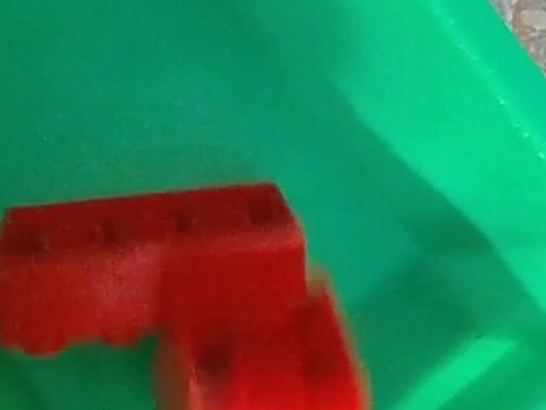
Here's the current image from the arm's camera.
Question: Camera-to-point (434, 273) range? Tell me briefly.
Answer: Maybe 20.2 centimetres.

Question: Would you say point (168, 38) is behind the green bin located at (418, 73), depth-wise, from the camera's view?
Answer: Yep

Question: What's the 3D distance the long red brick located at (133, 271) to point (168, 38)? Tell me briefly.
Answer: Just about 7.7 centimetres.

